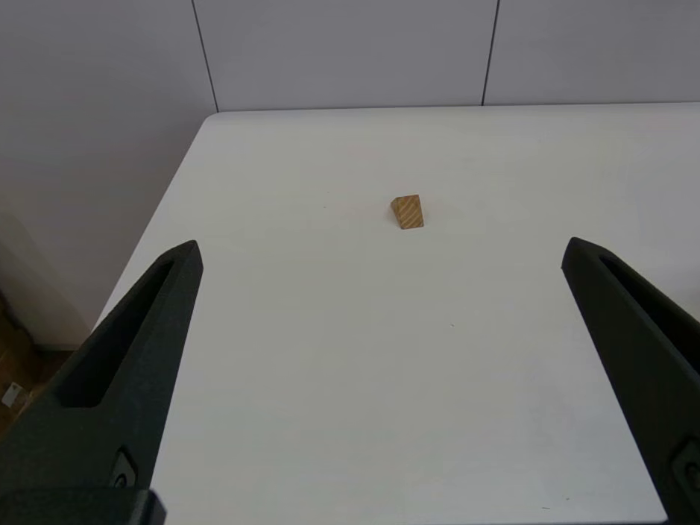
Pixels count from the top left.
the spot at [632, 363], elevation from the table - 238 mm
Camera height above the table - 317 mm
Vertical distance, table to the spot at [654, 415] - 237 mm
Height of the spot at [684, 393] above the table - 248 mm
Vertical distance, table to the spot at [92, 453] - 257 mm
